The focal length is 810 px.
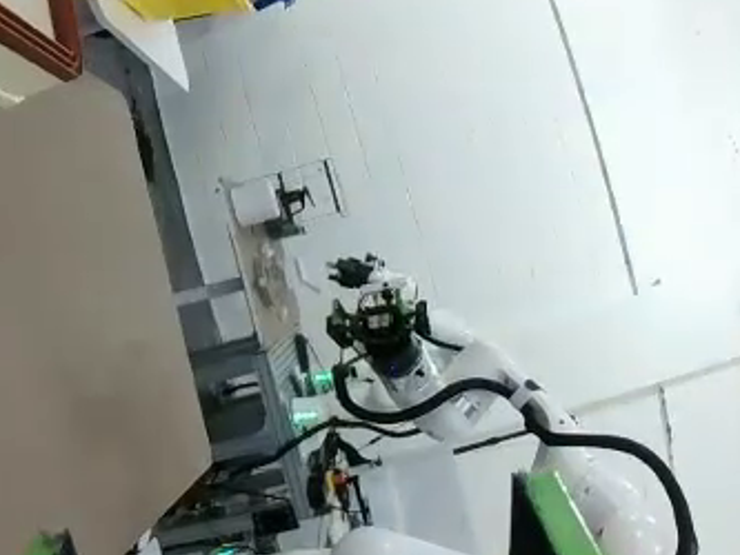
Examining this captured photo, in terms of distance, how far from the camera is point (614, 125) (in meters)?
4.576

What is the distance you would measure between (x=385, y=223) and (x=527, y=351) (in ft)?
3.750

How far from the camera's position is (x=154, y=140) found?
4569mm

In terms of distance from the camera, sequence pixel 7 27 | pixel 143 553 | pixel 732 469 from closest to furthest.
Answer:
pixel 7 27 < pixel 143 553 < pixel 732 469

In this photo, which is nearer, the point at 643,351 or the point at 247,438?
the point at 247,438

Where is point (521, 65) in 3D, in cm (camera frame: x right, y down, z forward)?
(93.4, -127.4, 473.3)

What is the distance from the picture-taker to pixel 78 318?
82.6cm

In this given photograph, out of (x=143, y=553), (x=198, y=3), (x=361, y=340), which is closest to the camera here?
(x=143, y=553)

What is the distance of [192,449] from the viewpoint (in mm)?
1125

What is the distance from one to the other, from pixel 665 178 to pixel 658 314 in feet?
2.583

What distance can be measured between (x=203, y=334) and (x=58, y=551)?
168.04 inches

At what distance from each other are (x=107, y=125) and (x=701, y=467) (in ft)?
14.231

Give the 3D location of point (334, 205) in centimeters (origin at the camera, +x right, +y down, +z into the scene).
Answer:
(-14.2, -29.4, 327.5)

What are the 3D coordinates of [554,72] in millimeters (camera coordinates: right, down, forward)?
(1137, -1233, 4718)

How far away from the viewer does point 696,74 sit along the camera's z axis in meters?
4.450

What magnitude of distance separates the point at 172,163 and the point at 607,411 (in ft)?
10.005

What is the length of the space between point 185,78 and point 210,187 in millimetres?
3280

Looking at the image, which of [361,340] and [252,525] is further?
[252,525]

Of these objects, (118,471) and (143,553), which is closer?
(118,471)

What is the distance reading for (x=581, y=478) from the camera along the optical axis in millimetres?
1077

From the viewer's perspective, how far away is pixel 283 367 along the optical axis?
115.11 inches

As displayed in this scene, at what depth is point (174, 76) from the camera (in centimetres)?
155.3

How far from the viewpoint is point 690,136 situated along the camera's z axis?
4.479 m
